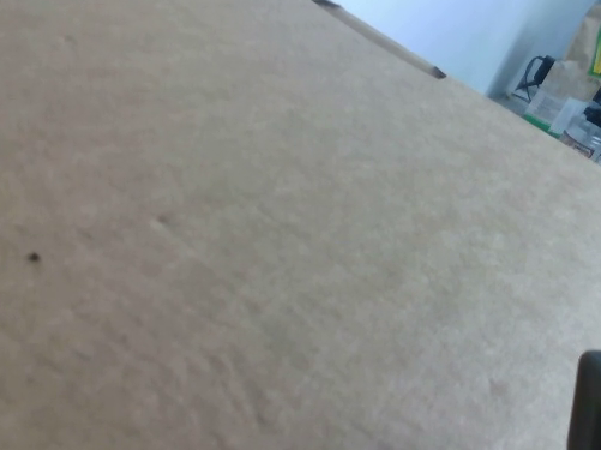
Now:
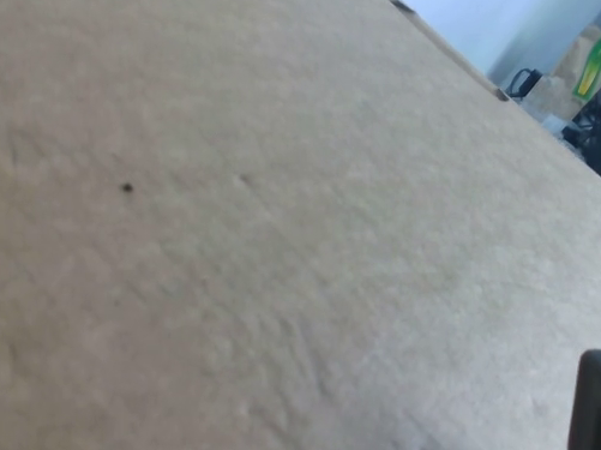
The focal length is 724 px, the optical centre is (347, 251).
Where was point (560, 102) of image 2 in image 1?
[577, 84]
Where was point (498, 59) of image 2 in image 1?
[508, 52]
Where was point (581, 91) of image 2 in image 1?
[596, 70]
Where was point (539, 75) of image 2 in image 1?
[551, 60]
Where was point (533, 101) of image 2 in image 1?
[549, 87]
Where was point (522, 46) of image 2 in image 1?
[530, 35]
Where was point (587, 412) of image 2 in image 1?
on the gripper
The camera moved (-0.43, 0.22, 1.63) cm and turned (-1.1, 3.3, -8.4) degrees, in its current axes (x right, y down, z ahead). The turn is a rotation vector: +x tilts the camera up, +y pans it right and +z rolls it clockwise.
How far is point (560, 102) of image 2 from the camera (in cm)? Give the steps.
Same point in image 1: (577, 84)
Lens distortion: small
Corrected for the turn = (577, 84) rotated by (1.1, -3.3, 8.4) degrees = (555, 104)
Shift in x = 555 - 560 = -5 px, too small to triangulate
Depth by eye ≈ 129.8 cm
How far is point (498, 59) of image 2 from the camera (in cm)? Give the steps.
Same point in image 1: (508, 52)
Lens distortion: small
Corrected for the turn = (508, 52) rotated by (1.1, -3.3, 8.4) degrees = (494, 62)
Shift in x = 494 - 498 = -4 px, too small to triangulate
Depth by eye ≈ 118.7 cm
